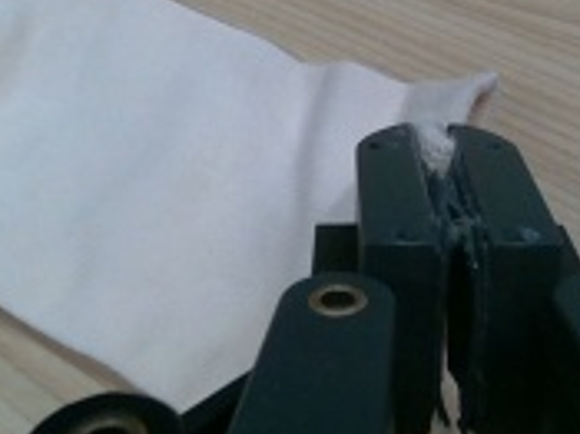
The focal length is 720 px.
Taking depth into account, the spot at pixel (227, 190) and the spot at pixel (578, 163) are 76 millimeters apart.
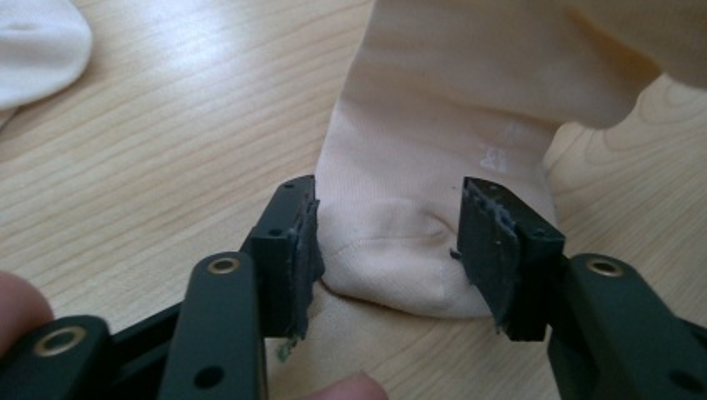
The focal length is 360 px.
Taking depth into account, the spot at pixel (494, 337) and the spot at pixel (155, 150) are 126 millimeters apart.
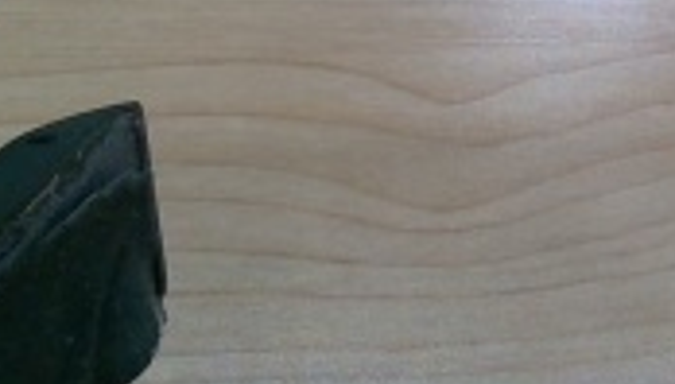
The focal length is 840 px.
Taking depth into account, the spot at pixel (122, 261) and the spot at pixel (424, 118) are 79 millimeters apart.
